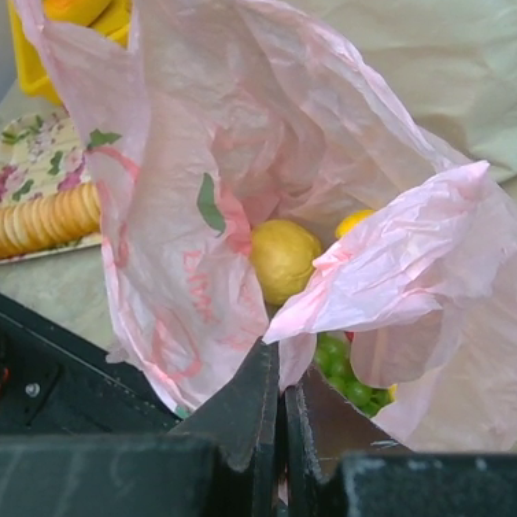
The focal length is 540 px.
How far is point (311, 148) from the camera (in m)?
0.39
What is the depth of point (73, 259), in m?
0.61
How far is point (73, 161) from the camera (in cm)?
65.9
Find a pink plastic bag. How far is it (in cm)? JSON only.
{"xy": [236, 117], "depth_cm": 37.8}
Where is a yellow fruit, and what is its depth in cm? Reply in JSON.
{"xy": [284, 251], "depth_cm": 42.5}
